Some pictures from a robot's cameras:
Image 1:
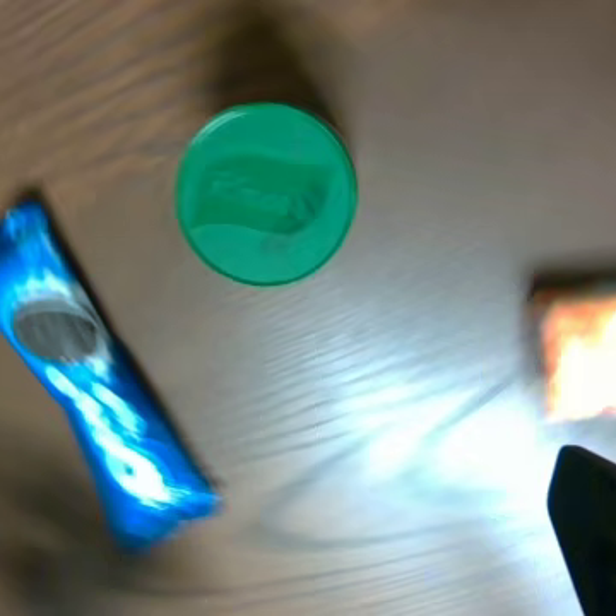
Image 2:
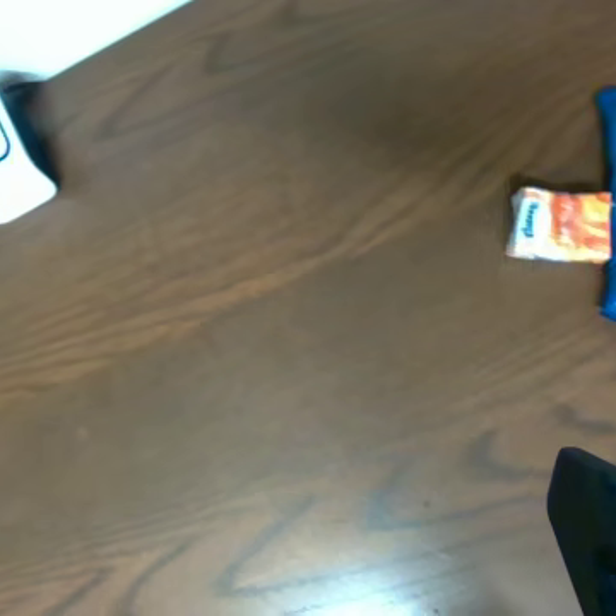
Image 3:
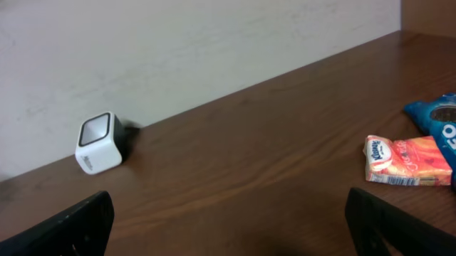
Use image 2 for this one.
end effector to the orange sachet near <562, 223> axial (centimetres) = 35.4
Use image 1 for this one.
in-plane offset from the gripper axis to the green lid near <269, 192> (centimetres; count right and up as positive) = [+0.4, +2.6]
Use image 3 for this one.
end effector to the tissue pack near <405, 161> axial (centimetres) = 14.0
